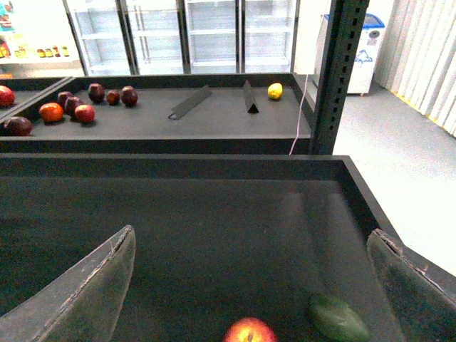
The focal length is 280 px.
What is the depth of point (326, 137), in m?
0.765
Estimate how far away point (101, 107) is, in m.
1.311
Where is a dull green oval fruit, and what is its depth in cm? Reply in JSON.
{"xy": [331, 315], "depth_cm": 42.6}
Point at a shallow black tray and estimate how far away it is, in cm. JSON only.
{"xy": [241, 235], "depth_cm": 63.1}
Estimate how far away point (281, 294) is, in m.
0.507
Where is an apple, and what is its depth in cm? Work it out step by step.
Position in the image: (249, 329)
Edge pixels: (229, 329), (271, 329)
Apparent size = 271 − 229 = 42 px
True size ≈ 6.2 cm
Depth = focal length × true size / apparent size = 280 × 6.2 / 42 = 41.3 cm
